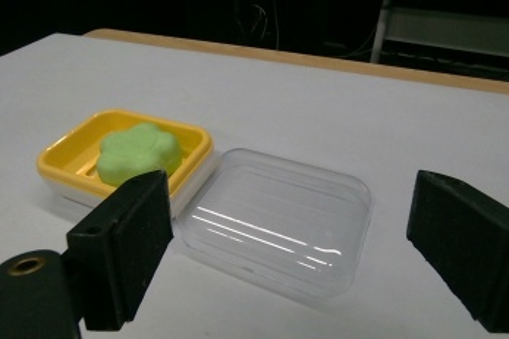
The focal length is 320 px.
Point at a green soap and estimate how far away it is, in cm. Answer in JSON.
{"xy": [140, 150], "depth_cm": 24.2}
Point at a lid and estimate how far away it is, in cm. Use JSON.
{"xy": [275, 217], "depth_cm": 24.6}
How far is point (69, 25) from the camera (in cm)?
85.5
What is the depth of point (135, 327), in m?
0.192
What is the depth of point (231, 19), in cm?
138.4
